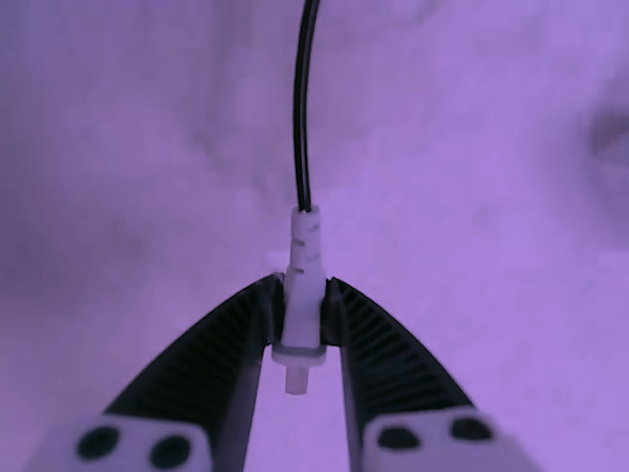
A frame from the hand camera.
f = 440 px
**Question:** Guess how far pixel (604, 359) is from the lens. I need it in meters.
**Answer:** Around 0.175 metres.

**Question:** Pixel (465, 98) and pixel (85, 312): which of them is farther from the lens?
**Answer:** Pixel (85, 312).

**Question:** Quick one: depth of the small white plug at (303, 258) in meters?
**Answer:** Around 0.131 metres.

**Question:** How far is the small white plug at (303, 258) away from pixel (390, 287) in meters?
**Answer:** Around 0.044 metres.

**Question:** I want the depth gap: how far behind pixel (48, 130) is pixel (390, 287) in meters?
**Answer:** Around 0.026 metres.

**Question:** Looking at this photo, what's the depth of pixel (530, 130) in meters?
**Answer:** Around 0.132 metres.

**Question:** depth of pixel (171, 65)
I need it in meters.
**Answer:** Around 0.124 metres.

